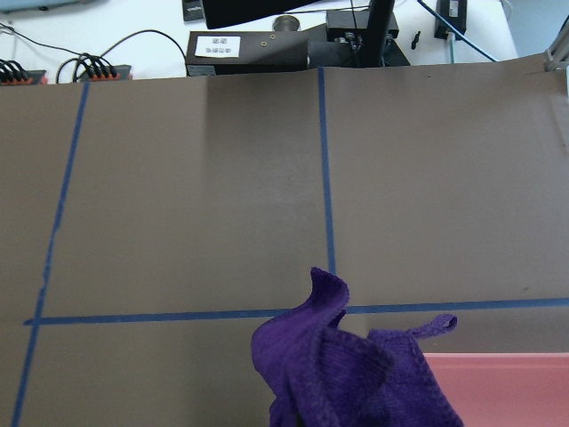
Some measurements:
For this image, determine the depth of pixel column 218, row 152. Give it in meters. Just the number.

0.645

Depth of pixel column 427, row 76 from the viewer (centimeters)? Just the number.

68.7

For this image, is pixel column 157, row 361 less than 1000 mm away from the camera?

Yes

